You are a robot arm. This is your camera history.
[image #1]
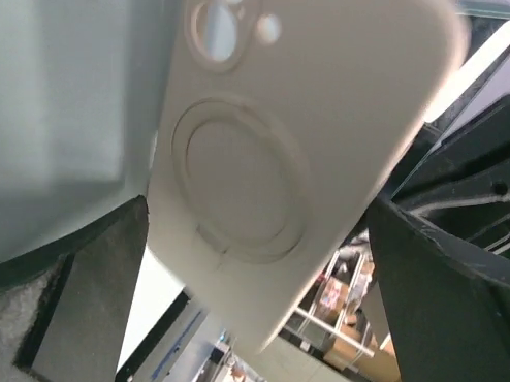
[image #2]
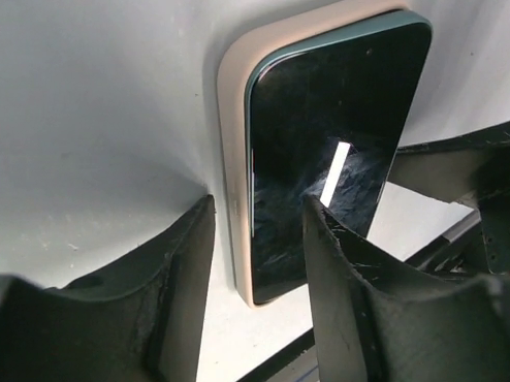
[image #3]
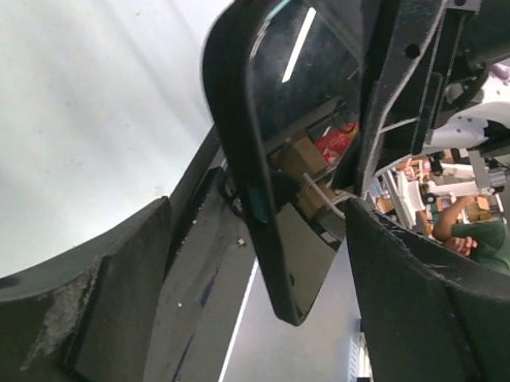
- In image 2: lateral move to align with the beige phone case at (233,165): Left: 8 millimeters.
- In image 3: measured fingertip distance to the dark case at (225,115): 64 millimeters.
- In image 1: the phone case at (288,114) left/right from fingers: Right: 10 millimeters.
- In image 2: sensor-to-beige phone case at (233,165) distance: 138 millimeters.
